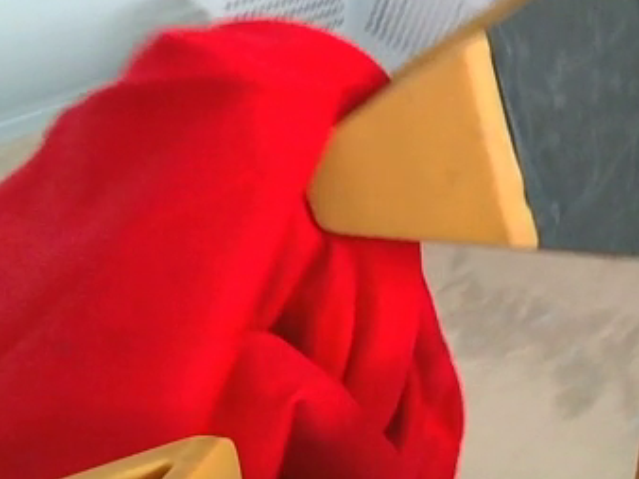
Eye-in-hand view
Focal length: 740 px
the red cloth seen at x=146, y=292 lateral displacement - left by 4 centimetres
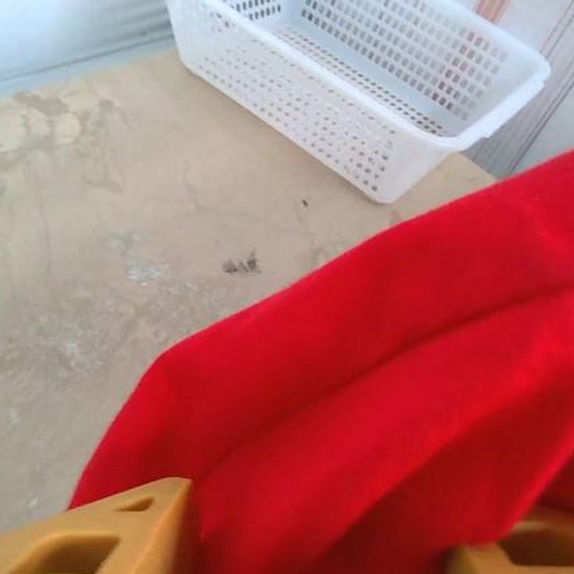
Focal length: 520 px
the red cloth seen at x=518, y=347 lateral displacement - right by 3 centimetres
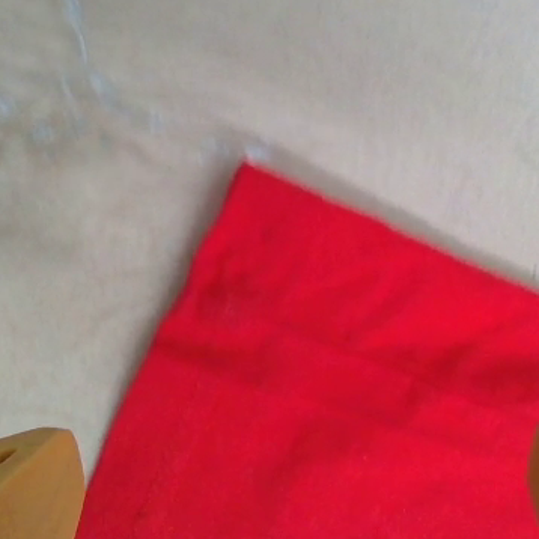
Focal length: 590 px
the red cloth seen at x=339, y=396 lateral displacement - right by 1 centimetre
